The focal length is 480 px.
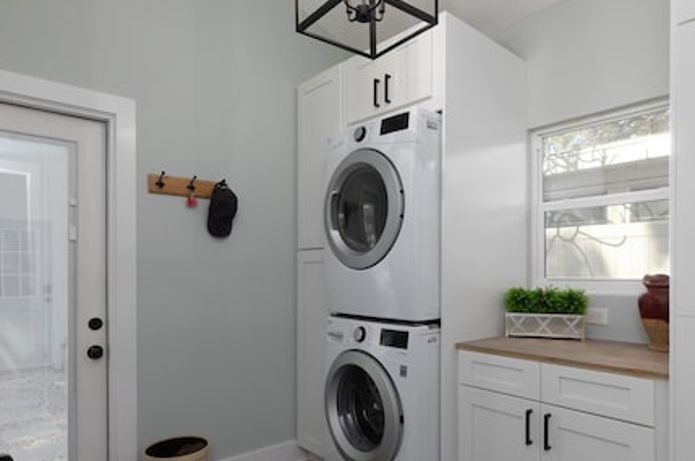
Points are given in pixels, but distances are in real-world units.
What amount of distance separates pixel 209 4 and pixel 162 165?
3.17 ft

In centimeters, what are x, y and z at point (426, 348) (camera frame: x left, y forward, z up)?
(-35, 206, -52)

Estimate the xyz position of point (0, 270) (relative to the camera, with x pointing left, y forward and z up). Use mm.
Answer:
(1509, 2206, -186)

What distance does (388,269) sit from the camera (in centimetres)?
216

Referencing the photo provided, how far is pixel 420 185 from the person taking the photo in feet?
6.94

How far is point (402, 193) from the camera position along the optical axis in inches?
83.6

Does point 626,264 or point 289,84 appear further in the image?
point 289,84

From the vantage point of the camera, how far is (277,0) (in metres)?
3.13

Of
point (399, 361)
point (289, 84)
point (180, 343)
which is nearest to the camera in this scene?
point (399, 361)

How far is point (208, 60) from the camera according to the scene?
9.26ft

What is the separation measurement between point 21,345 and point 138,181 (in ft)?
3.00

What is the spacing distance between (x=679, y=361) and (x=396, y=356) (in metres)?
1.07

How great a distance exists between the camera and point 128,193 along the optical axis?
8.13 ft

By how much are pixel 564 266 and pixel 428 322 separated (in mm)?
953

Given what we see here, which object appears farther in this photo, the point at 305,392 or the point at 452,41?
the point at 305,392

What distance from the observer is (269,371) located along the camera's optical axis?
2.91 metres

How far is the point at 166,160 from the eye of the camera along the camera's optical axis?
2.63 m

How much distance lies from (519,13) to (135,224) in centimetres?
234

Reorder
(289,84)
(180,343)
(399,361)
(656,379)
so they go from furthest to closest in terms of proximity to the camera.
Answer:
(289,84) > (180,343) > (399,361) > (656,379)

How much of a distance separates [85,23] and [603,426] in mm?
2824

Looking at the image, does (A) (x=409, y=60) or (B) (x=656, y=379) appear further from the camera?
(A) (x=409, y=60)

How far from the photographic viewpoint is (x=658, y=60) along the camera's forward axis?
220 cm

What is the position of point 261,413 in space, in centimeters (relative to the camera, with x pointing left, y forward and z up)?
(51, 285, -110)
